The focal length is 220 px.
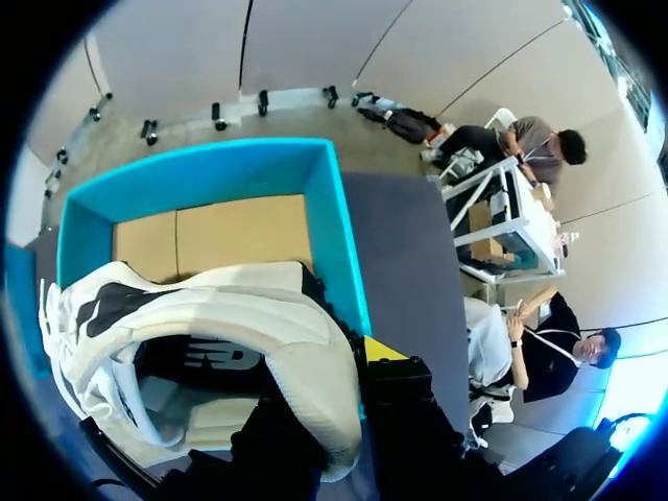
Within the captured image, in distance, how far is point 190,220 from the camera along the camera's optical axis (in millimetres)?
265

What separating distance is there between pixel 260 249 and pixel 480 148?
1586 mm

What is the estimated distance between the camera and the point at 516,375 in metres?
0.710

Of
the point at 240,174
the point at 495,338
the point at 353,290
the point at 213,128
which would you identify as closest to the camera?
the point at 353,290

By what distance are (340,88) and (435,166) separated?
1004 millimetres

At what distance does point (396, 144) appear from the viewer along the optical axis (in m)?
1.519

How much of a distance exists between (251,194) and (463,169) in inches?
68.36

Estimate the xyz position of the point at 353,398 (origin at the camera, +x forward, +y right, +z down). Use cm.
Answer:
(7.1, 0.2, 5.3)

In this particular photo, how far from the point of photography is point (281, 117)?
1182 mm

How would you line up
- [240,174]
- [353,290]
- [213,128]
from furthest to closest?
[213,128], [240,174], [353,290]

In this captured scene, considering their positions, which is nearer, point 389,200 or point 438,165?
point 389,200

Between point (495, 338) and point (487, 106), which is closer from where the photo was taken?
point (495, 338)

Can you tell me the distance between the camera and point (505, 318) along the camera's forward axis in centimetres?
84.4

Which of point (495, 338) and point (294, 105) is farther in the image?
point (294, 105)

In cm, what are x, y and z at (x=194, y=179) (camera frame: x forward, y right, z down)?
(20.6, -18.6, -9.4)

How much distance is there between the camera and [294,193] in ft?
1.089

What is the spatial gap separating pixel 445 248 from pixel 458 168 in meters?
1.494

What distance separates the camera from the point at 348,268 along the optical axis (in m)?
0.211

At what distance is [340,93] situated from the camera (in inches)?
53.69

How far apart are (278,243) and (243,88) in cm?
127.0

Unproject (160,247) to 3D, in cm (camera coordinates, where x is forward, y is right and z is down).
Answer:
(24.0, -28.2, -1.3)

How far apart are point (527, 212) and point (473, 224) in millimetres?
324

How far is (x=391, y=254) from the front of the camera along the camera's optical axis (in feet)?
1.284
